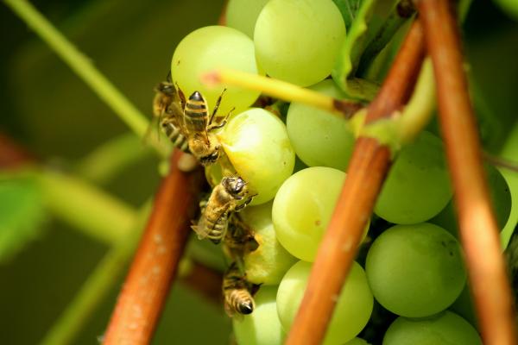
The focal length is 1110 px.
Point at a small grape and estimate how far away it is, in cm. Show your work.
Position in the image: (415, 269)
Endpoints: (365, 264), (465, 275)
Size in the image = √((465 - 365)² + (275 - 264)²) = 101 px
Physical size ≈ 1.8 cm
Depth = focal length × physical size / size in the image = 1110 × 1.8 / 101 = 19.8 cm
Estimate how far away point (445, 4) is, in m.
0.19
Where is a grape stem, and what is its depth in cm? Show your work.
Position in the image: (281, 91)
Endpoints: (207, 72), (359, 109)
Size in the image = √((359 - 207)² + (109 - 72)²) = 156 px
Physical size ≈ 2.6 cm
Depth = focal length × physical size / size in the image = 1110 × 2.6 / 156 = 18.5 cm
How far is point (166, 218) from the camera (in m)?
0.24
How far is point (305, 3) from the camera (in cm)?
20.6
